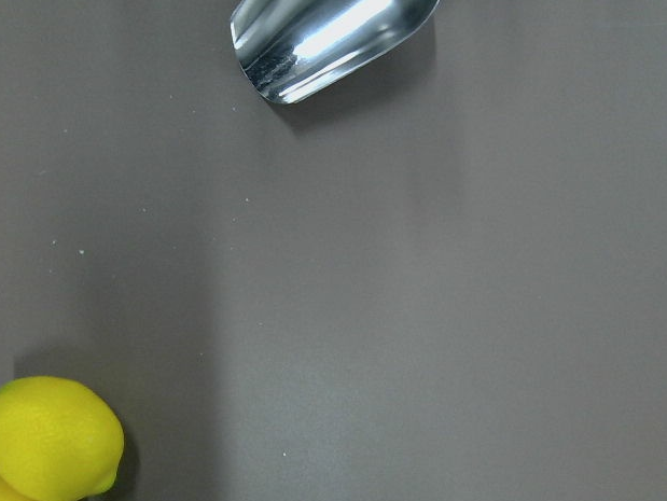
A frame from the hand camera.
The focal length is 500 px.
the surface at (134, 463) depth (from camera) = 13.8 inches
the surface at (15, 141) z-depth = 13.3 inches
the surface at (614, 75) depth value = 13.8 inches
measured depth of the surface at (153, 395) = 13.7 inches
the surface at (375, 293) camera range = 13.8 inches
the surface at (485, 281) camera depth = 13.9 inches
